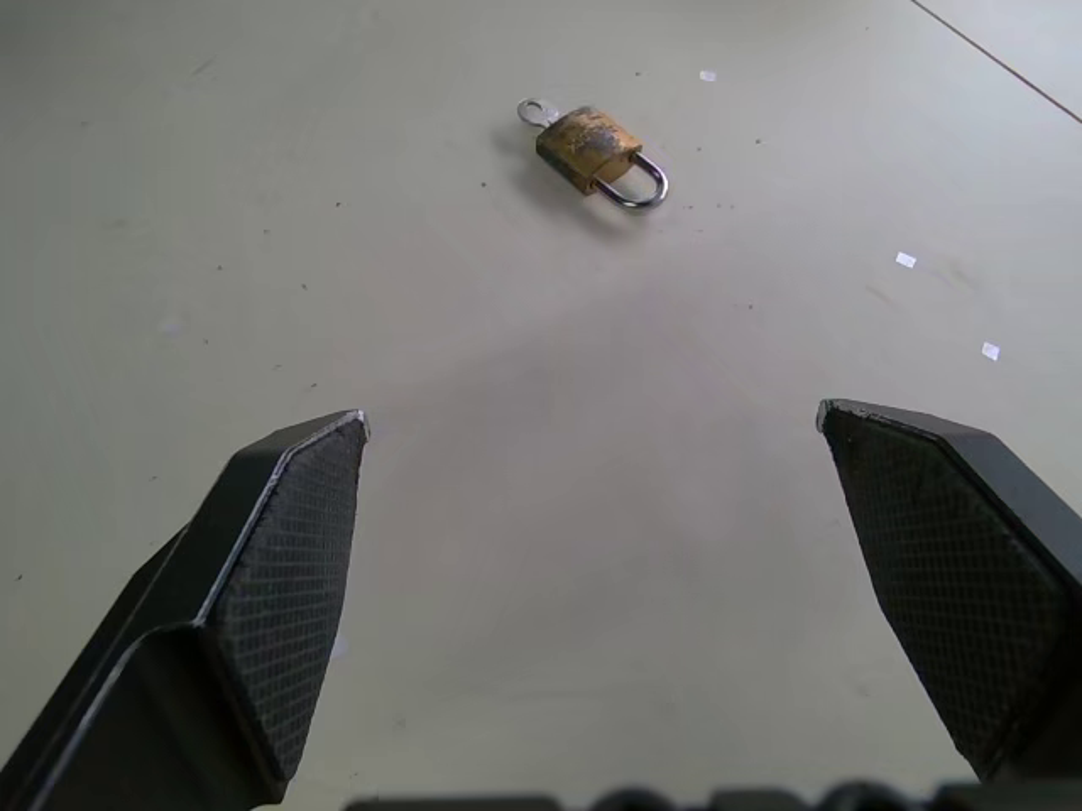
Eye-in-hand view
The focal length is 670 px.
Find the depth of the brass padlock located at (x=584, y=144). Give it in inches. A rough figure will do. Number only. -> 8
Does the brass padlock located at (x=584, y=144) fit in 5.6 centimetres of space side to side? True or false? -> true
